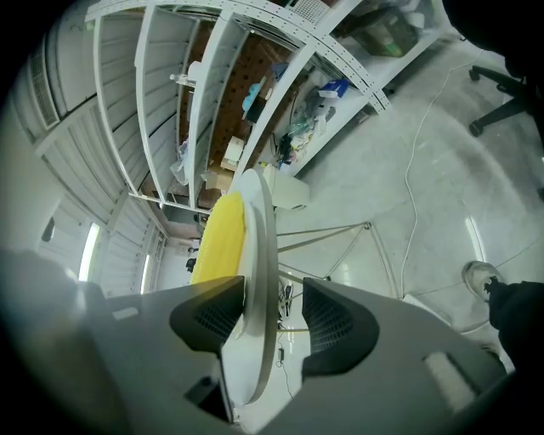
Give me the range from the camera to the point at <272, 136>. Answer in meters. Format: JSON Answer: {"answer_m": 1.234}
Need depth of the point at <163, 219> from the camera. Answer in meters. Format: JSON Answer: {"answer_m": 3.129}
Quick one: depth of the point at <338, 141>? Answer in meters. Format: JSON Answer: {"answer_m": 0.811}
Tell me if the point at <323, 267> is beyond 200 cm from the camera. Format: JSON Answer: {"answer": false}
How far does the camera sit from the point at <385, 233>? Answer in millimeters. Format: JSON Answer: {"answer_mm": 469}
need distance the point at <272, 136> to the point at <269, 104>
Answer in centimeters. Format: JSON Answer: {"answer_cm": 68.3}
